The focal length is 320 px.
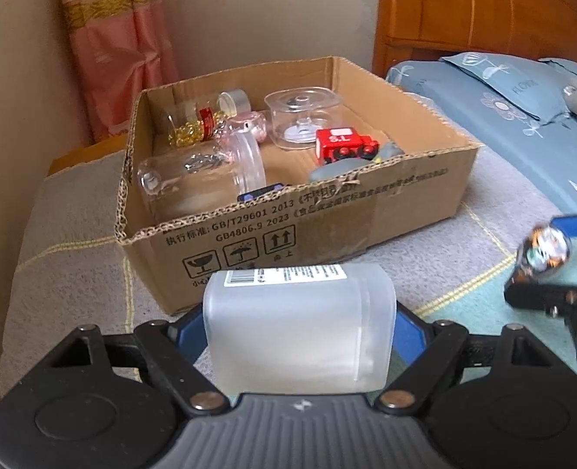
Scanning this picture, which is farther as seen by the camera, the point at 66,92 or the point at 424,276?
the point at 66,92

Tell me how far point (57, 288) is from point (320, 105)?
29.3 centimetres

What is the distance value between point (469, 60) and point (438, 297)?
38.85 inches

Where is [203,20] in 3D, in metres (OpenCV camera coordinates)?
(-0.271, -0.659, 0.818)

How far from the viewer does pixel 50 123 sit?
1.488 ft

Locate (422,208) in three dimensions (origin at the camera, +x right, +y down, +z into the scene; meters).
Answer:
(0.101, -0.019, 0.229)

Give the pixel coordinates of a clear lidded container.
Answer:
(302, 115)

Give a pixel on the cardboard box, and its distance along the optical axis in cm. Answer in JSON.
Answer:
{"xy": [349, 215], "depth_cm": 20.0}

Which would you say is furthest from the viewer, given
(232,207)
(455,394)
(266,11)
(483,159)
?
(266,11)

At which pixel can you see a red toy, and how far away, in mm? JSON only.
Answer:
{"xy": [345, 145], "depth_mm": 262}

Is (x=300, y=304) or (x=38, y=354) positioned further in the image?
(x=38, y=354)

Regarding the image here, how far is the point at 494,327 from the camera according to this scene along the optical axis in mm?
192

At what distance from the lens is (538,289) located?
0.140 metres

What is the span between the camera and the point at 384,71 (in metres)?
0.959

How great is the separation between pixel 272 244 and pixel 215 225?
4.0cm

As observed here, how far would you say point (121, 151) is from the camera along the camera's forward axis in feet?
1.134

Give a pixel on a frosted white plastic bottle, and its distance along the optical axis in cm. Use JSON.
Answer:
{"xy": [302, 328], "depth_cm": 11.4}

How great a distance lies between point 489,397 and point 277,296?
0.080 m

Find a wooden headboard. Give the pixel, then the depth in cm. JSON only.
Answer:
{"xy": [480, 2], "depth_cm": 80.6}

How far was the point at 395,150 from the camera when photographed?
23.3 centimetres

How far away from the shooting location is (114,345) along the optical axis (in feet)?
0.290

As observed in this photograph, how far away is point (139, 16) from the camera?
1.691 ft
